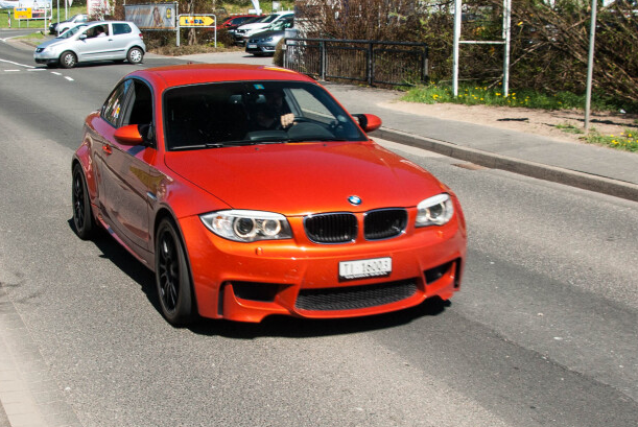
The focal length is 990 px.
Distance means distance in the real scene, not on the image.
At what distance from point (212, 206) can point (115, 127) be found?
230 cm

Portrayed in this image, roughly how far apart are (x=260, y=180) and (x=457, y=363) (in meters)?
1.57

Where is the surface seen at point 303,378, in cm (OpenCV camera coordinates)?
(-9, 87, 527)

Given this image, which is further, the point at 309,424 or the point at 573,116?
the point at 573,116

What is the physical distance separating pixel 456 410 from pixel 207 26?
43.9 meters

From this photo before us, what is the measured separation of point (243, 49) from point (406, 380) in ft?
138

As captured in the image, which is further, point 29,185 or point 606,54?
point 606,54

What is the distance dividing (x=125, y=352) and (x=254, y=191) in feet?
3.88

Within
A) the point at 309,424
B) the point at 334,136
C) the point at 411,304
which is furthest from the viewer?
the point at 334,136

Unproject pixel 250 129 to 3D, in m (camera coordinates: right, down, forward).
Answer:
(-0.49, -0.59, 6.90)

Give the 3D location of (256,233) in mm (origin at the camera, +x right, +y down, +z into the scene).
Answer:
(-356, 111, 5567)

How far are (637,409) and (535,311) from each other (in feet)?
5.42

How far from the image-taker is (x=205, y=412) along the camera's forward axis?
477 centimetres

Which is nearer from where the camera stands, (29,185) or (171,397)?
(171,397)

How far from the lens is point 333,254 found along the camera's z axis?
5546 millimetres

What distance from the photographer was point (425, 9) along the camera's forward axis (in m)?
21.9

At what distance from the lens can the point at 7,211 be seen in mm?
9782

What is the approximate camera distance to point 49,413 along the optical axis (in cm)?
469

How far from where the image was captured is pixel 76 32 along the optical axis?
36.5 metres

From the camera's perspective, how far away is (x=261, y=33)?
40.6m

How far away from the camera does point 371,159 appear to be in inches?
256

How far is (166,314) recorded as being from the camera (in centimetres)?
614

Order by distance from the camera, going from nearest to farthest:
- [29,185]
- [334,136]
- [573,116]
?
1. [334,136]
2. [29,185]
3. [573,116]
